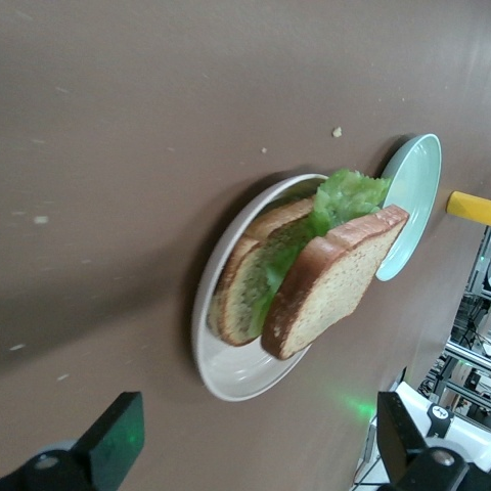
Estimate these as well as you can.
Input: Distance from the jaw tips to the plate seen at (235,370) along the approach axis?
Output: 16.9 centimetres
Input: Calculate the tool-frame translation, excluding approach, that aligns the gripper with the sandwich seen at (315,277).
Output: right 2.8 centimetres; up 3.8 centimetres
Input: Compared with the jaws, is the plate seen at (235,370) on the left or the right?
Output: left
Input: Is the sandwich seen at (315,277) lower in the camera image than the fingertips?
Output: no
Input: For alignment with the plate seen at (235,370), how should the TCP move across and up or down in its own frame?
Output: left 3.3 centimetres; down 5.6 centimetres
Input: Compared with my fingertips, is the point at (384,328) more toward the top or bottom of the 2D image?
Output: top
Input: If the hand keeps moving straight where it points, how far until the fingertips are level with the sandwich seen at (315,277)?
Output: 8.0 centimetres
